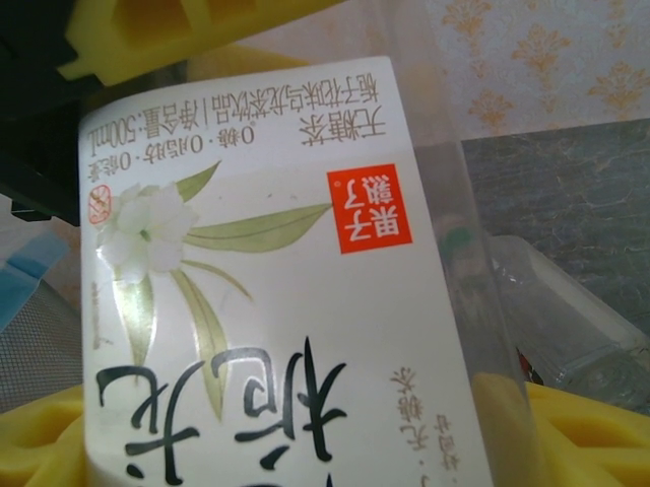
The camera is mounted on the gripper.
Q1. What's the 3D distance pixel column 629, row 146 to the flower-printed label at column 264, row 304? A rough figure will do. Spell it out.
A1. Four hundred eighty-five millimetres.

Q2. Give the depth of the flower-printed label at column 264, row 304 relative to the camera. A rough figure will do. Spell it out.
A2. Fifty-six millimetres.

Q3. What is the direct line distance between pixel column 498, row 158 and pixel column 137, row 127? A rough figure will do. Spell it out.
A3. Five hundred four millimetres.

Q4. In this picture, how far from the camera is pixel column 498, row 158? A rough figure will do. Spell it out.
A4. Four hundred ninety-eight millimetres.

